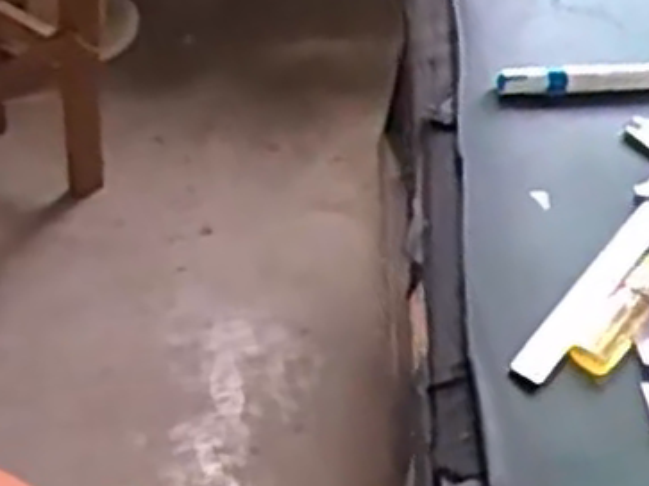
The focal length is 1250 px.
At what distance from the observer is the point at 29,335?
162.9cm

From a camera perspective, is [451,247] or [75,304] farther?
[75,304]

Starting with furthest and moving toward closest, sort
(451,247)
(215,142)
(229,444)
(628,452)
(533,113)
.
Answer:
1. (215,142)
2. (229,444)
3. (533,113)
4. (451,247)
5. (628,452)

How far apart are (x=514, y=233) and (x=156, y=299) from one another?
3.369 feet

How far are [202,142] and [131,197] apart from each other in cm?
14.6

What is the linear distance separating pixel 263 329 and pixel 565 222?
919 millimetres

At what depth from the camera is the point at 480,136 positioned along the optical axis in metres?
0.733

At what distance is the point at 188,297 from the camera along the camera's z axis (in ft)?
5.408

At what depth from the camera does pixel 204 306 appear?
64.37 inches

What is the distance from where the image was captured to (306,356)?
5.161 ft

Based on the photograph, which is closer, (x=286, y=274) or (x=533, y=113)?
(x=533, y=113)

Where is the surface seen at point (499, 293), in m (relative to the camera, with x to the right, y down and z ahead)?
(0.088, 0.026, 0.629)

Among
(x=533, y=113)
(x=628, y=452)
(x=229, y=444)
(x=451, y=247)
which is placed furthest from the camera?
(x=229, y=444)

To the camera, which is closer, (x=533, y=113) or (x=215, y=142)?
(x=533, y=113)

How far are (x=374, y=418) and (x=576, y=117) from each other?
72.0 centimetres

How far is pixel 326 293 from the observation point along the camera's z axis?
1.615m

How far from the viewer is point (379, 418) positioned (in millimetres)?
1411

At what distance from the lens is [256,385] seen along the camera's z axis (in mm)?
1567

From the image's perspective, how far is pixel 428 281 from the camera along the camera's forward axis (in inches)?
25.65

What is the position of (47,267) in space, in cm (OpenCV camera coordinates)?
(-37.1, 3.2, 166.6)

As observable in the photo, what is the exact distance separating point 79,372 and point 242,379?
0.206 m

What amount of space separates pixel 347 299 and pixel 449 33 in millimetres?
823

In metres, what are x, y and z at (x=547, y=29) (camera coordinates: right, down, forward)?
(0.147, -0.141, 0.825)
